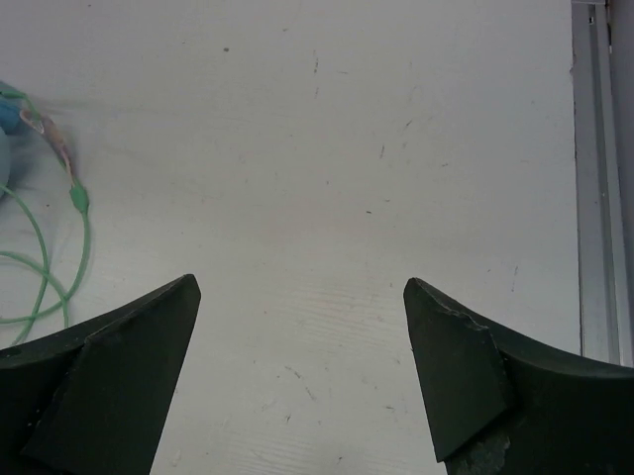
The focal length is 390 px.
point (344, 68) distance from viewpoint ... 423 millimeters
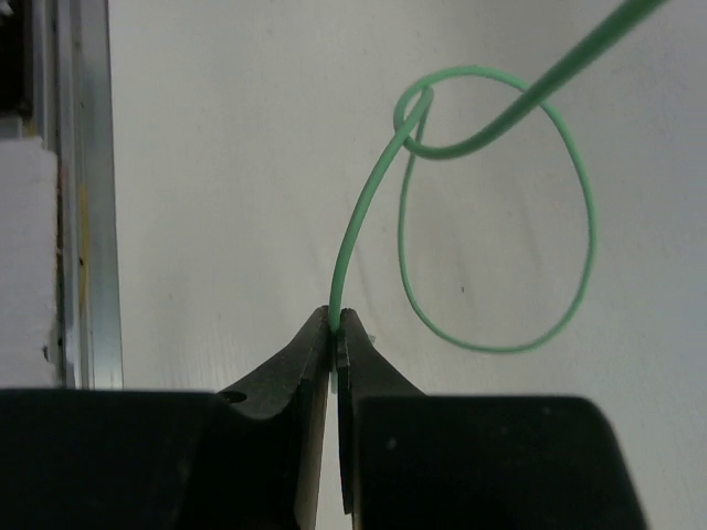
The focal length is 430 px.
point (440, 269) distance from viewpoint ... 330 millimeters
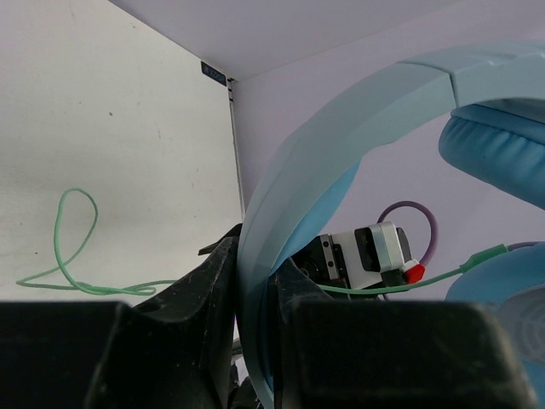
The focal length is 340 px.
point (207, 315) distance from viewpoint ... 72 millimeters
